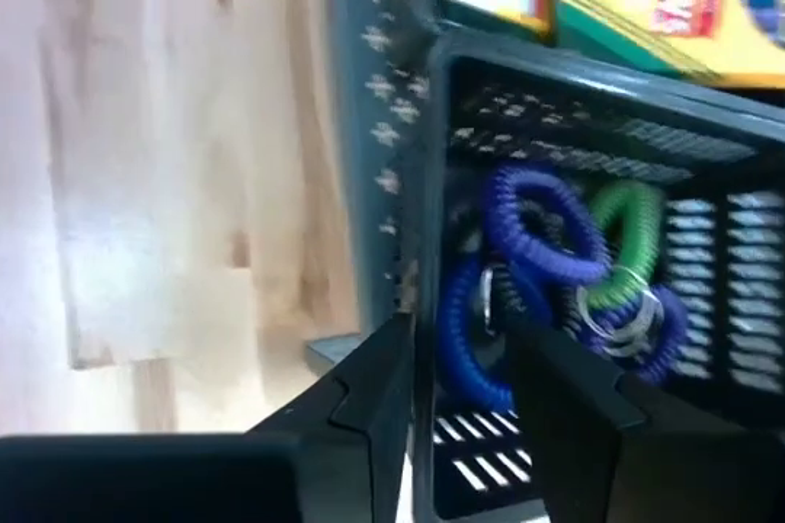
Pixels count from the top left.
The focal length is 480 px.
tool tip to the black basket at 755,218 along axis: 8 centimetres
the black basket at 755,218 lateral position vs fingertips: 12 centimetres to the right
